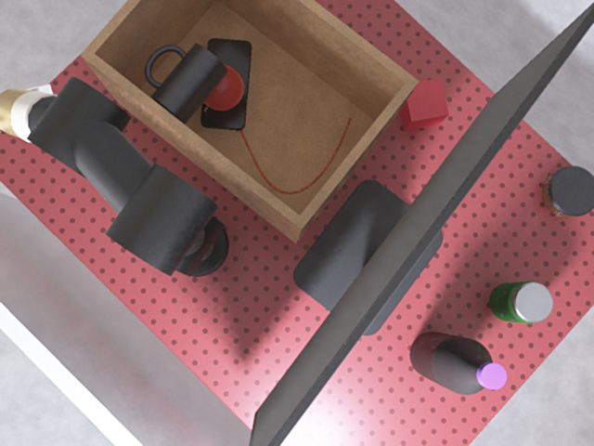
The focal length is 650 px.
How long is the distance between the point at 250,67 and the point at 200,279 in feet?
1.192

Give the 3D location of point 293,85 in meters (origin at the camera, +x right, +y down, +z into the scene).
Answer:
(-0.006, -0.234, 1.111)

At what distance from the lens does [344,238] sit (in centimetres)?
107.6

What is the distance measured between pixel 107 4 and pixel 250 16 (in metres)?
0.989

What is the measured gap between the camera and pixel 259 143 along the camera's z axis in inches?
43.19

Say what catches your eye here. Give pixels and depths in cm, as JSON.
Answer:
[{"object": "bottle", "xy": [456, 363], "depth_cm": 85.0}, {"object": "block", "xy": [425, 106], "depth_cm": 105.3}, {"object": "jar", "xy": [521, 302], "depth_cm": 96.8}]

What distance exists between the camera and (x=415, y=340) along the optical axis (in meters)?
1.063

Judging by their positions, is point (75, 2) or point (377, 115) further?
point (75, 2)

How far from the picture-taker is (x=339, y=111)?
1108 millimetres

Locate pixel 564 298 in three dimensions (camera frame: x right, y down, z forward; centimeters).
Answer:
(44.5, 12.6, 108.7)

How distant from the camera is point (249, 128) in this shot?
3.607 feet

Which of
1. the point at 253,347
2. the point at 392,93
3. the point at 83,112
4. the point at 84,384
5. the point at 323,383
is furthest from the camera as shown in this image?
the point at 253,347

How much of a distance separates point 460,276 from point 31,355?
2.193ft

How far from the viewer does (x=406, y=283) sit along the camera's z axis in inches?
42.16

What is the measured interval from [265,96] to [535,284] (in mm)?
527

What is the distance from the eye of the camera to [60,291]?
1.035 metres

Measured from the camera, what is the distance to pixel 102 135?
69.8cm

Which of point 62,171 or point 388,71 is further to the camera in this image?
point 62,171
